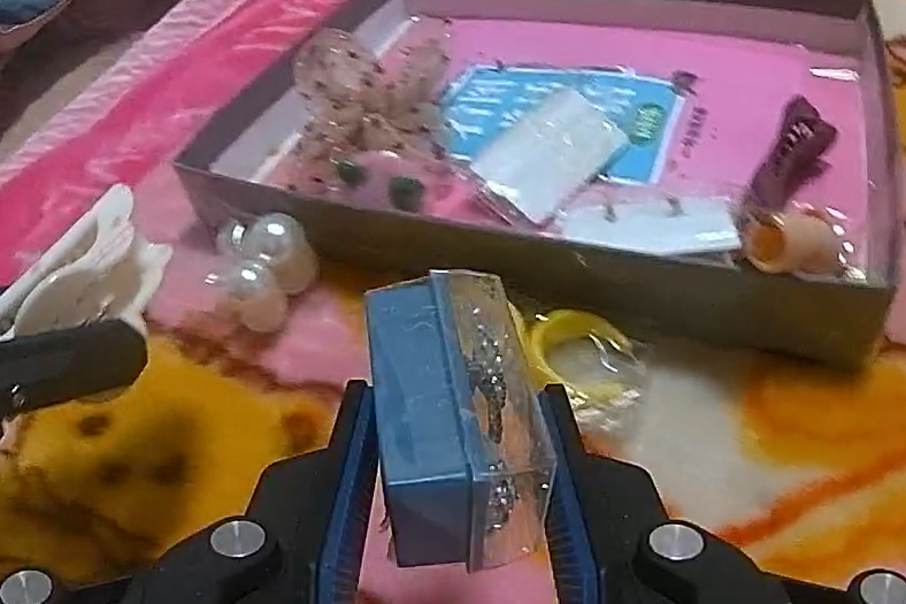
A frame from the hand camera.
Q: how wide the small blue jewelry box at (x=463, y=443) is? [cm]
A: Maybe 2.4 cm.
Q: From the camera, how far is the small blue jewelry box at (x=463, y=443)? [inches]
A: Close to 3.8 in.
